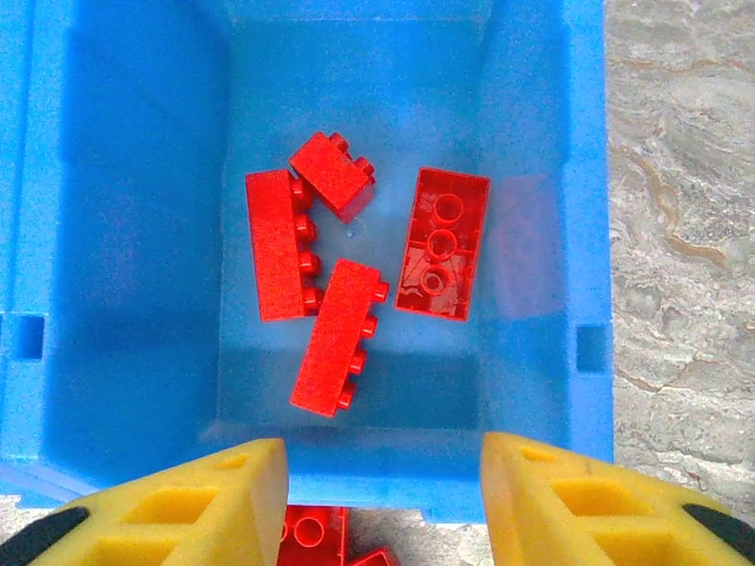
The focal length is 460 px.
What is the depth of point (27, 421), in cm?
11.5
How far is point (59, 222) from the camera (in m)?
0.12
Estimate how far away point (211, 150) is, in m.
0.21
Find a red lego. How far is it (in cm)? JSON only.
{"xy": [437, 283], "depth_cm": 20.6}
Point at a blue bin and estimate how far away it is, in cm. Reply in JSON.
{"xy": [143, 366], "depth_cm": 15.9}
